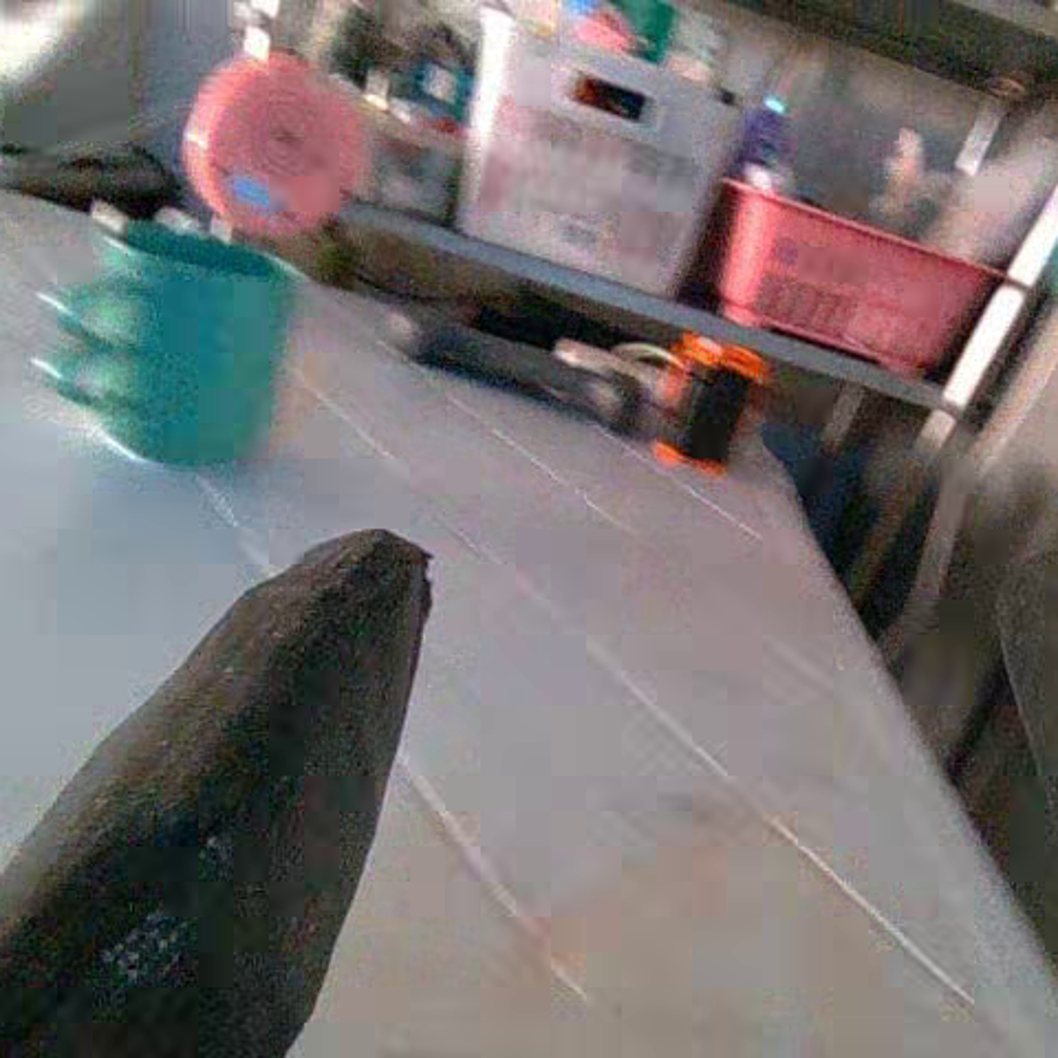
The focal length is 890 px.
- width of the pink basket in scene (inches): 5
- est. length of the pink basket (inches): 10
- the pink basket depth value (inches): 34
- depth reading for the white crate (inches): 32
